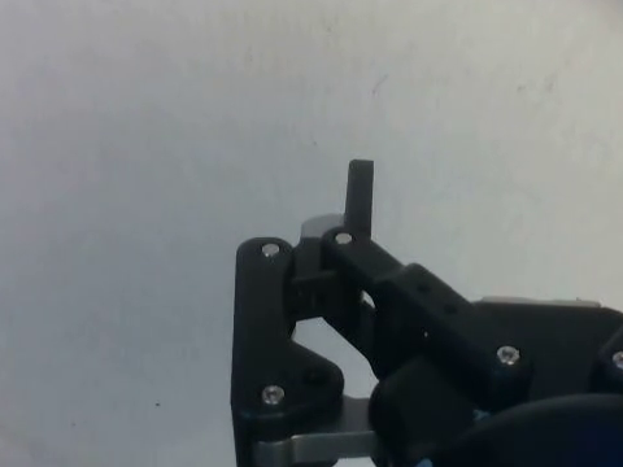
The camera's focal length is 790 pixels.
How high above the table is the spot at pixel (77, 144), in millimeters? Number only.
0
